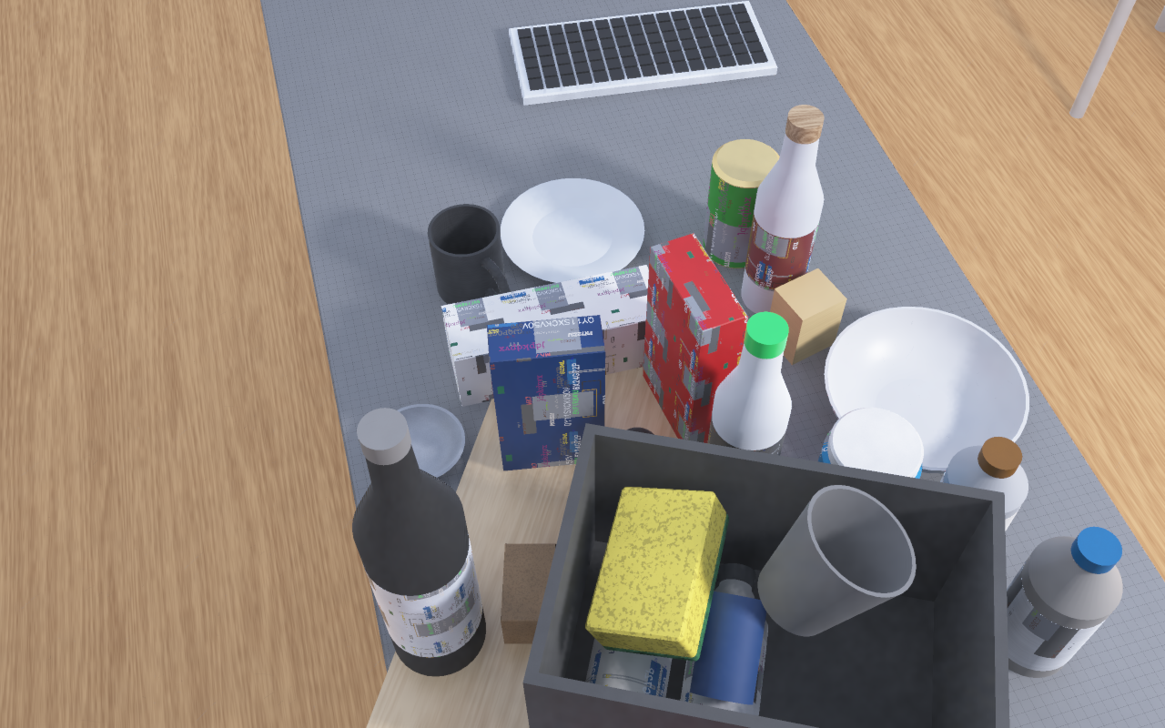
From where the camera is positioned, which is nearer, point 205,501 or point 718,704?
point 718,704

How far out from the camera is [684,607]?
74.8 cm

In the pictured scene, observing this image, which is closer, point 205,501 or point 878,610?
point 878,610

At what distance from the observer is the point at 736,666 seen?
0.77 meters

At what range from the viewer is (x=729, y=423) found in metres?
0.85

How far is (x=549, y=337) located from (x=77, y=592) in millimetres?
1145

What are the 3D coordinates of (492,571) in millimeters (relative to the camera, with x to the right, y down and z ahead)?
(-75, 175, 935)

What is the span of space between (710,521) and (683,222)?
472 mm

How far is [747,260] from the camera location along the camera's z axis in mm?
1069

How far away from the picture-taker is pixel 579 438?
96.2cm

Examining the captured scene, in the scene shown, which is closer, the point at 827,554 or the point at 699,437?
the point at 827,554

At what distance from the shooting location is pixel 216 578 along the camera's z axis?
168.7 centimetres

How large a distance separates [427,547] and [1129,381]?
155.2 centimetres

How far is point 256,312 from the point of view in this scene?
2.00 meters

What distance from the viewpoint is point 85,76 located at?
93.97 inches

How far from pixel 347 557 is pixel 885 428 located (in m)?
1.05

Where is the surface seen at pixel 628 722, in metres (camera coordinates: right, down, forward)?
(0.030, 0.232, 0.722)
